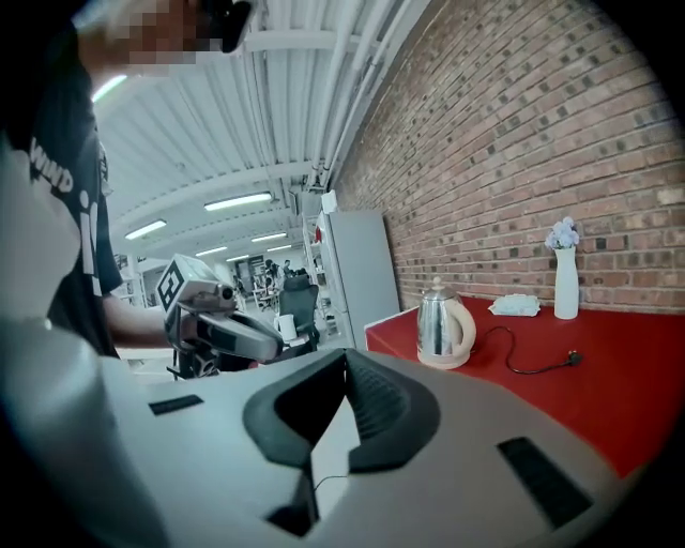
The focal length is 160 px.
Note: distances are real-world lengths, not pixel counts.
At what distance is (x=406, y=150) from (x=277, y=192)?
299.7 centimetres

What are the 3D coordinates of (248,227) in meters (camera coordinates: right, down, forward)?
(-2.666, -1.181, 4.066)

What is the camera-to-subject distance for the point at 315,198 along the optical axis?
3360 millimetres

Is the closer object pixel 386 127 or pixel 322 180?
pixel 386 127

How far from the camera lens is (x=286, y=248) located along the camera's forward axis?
4271mm

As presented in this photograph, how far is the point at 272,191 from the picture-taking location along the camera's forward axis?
3.03 metres

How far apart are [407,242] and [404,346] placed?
951 mm

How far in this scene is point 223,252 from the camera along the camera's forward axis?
12.992 ft

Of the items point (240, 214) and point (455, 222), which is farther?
point (240, 214)

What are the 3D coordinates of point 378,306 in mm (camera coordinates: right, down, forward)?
(310, 336, 1418)

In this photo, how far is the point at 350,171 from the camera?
6.706 feet

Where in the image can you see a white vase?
(566, 280)

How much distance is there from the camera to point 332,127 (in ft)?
4.97

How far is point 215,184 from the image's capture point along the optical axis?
2.10m

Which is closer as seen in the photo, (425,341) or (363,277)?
(425,341)

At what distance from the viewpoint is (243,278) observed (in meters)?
4.05

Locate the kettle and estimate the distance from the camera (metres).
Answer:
[440, 323], 0.368 metres

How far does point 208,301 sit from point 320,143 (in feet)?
6.92

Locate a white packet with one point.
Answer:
(517, 305)

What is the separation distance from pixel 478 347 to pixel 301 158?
10.178ft
